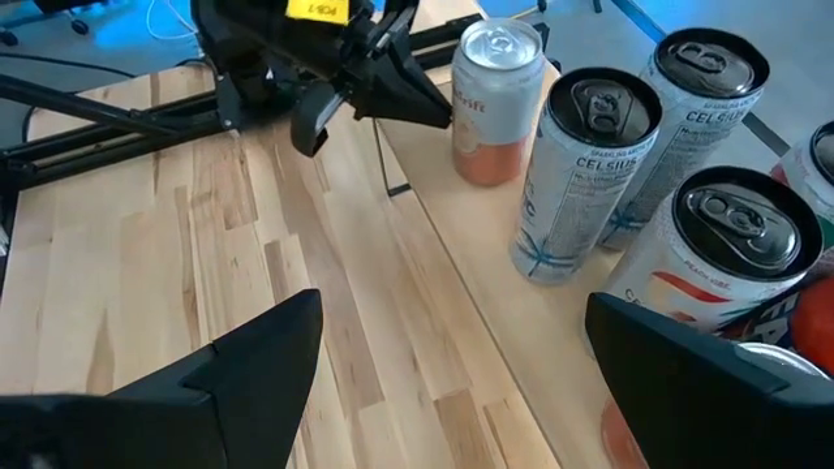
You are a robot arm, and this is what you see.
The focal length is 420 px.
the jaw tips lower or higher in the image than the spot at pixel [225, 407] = Higher.
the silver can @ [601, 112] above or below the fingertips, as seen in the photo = Above.
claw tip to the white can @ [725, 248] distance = 4.8 inches.
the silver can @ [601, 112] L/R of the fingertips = Right.
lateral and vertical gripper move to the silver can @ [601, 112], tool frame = 2.9 inches to the right and 1.6 inches up.
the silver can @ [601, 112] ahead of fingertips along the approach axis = 4.5 inches.
